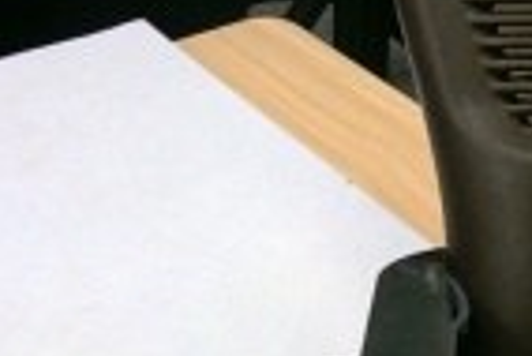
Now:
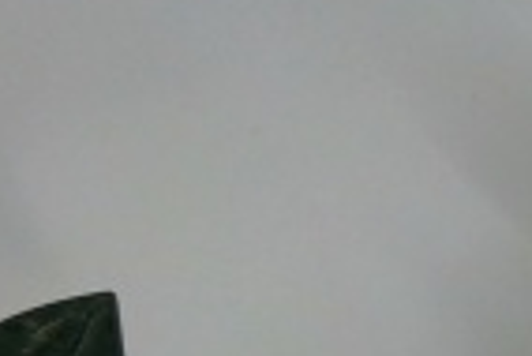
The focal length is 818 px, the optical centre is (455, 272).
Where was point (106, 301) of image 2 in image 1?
on the gripper
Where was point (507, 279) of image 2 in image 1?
out of view
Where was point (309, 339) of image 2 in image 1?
out of view
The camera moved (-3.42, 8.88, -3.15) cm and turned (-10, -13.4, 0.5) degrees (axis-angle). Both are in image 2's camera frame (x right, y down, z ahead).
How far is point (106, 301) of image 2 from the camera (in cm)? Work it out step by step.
In image 1: it moves with the camera, so can't triangulate
Depth by eye ≈ 8.2 cm
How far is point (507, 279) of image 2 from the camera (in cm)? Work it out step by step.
In image 1: out of view, so can't triangulate
Depth by eye ≈ 27.4 cm
